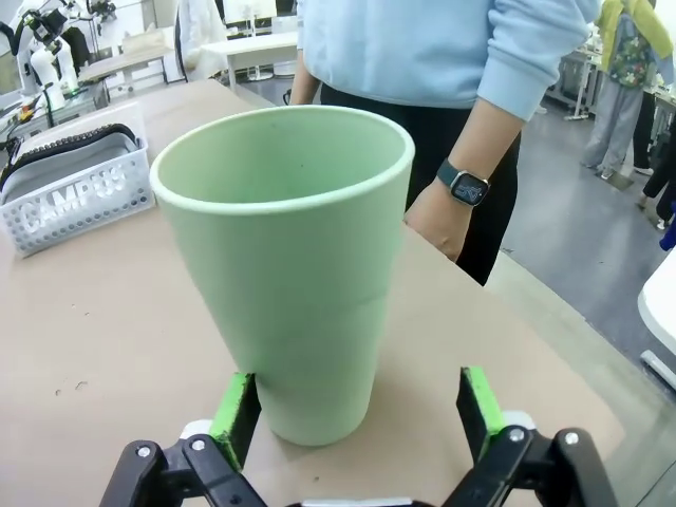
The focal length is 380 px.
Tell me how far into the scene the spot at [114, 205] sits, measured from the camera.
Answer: Maybe 0.379 m.
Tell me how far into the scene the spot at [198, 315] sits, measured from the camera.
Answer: Maybe 0.276 m.
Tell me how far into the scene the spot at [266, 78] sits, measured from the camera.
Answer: Maybe 4.881 m.
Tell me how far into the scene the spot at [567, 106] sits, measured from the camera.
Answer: Maybe 4.050 m.
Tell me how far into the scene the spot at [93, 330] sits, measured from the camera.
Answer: Maybe 0.263 m.
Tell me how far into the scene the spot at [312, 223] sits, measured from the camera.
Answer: Maybe 0.093 m.
